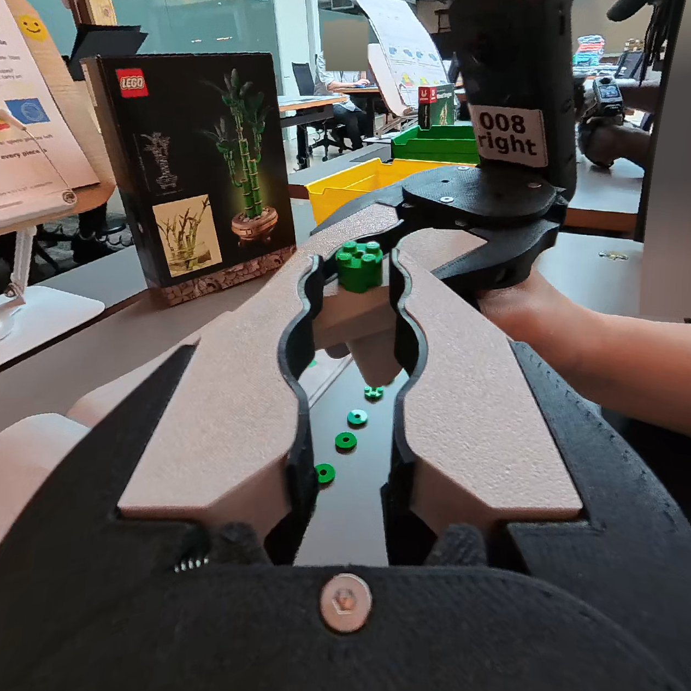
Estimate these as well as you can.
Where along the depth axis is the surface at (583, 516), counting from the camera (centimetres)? 6.5cm
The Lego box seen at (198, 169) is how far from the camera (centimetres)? 48.0cm
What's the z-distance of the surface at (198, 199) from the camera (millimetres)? 492mm
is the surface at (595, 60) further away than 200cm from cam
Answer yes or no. yes
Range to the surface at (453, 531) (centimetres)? 6.3cm
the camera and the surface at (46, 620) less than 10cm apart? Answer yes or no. yes
